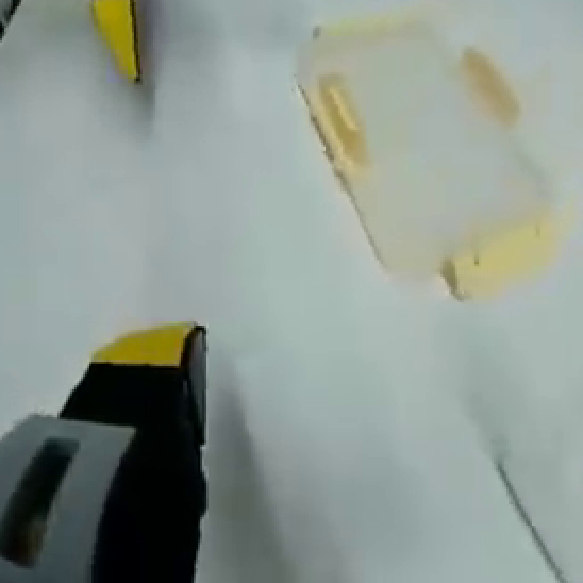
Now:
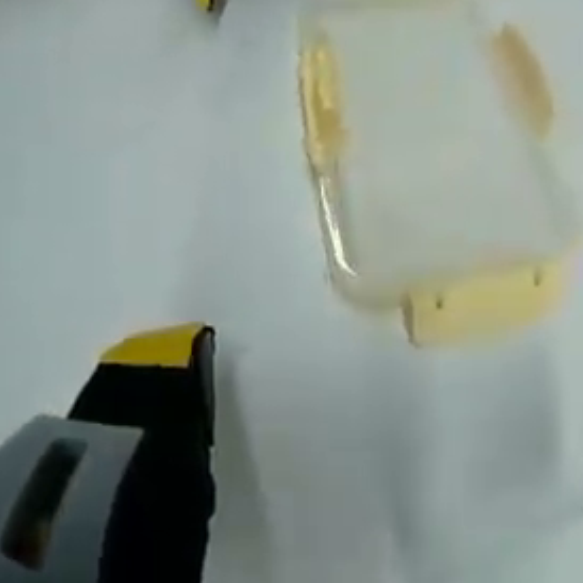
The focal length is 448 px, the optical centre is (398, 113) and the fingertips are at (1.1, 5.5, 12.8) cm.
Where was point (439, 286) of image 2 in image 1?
[470, 248]
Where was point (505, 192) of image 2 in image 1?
[495, 174]
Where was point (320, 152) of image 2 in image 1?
[351, 164]
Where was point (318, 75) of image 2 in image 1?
[335, 106]
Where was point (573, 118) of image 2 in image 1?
[536, 112]
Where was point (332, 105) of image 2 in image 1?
[356, 126]
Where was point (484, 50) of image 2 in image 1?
[453, 68]
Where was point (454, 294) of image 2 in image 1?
[481, 251]
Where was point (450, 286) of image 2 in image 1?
[476, 246]
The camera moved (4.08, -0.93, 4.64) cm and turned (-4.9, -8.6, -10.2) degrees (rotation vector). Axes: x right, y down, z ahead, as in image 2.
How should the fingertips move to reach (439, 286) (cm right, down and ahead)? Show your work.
In image 1: (470, 248)
Lens distortion: small
With the camera's turn undone = (470, 248) rotated by (4.9, 8.6, 10.2) degrees = (516, 227)
Parallax in x = 516 - 439 = 77 px
Pixels from centre = 516 - 398 = 118 px
Depth = (focal length * move right - pixels from centre * move ahead) / parallax = (448 * 4.08 - 118 * 4.64) / 77 = (1827.84 - 547.52) / 77 = 1280.32 / 77 = 16.6 cm
Right of the camera ≈ 1.6 cm
Down from the camera ≈ 6.7 cm
Offset = (right, down, depth) - fingertips = (1.6, 6.7, 16.6) - (1.1, 5.5, 12.8) = (0.5, 1.2, 3.8) cm
Between the fingers? no
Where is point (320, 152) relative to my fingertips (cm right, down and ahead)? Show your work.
In image 1: (351, 164)
Lens distortion: small
With the camera's turn undone = (351, 164) rotated by (4.9, 8.6, 10.2) degrees = (413, 122)
Parallax in x = 413 - 320 = 93 px
Pixels from centre = 413 - 398 = 15 px
Depth = (focal length * move right - pixels from centre * move ahead) / parallax = (448 * 4.08 - 15 * 4.64) / 93 = (1827.84 - 69.6) / 93 = 1758.24 / 93 = 18.9 cm
Right of the camera = (x - centre x) * depth / focal length = (320 - 398) * 18.9 / 448 = -3.3 cm
Down from the camera = (y - centre y) * depth / focal length = (152 - 113) * 18.9 / 448 = 1.6 cm
Offset = (right, down, depth) - fingertips = (-3.3, 1.6, 18.9) - (1.1, 5.5, 12.8) = (-4.4, -3.9, 6.1) cm
Between the fingers? no
